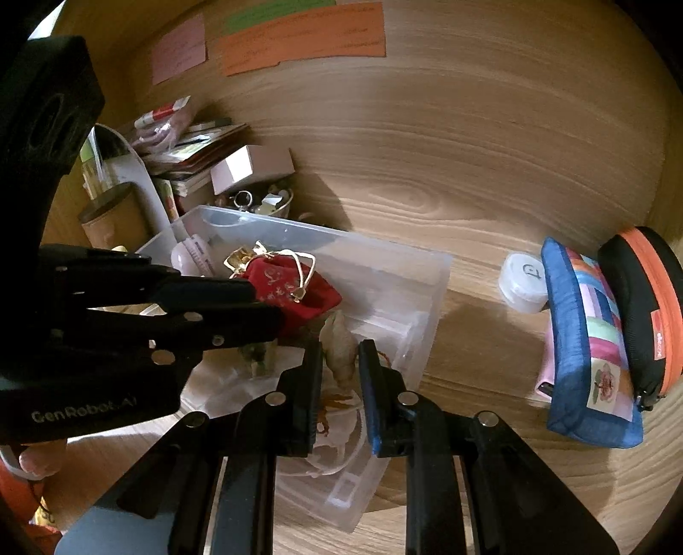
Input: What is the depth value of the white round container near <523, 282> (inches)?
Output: 8.3
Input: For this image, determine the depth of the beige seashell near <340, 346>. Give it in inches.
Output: 4.8
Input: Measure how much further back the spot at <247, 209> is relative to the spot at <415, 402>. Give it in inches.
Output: 7.7
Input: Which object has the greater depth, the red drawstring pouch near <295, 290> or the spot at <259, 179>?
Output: spot at <259, 179>
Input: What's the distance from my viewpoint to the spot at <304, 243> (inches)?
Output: 8.4
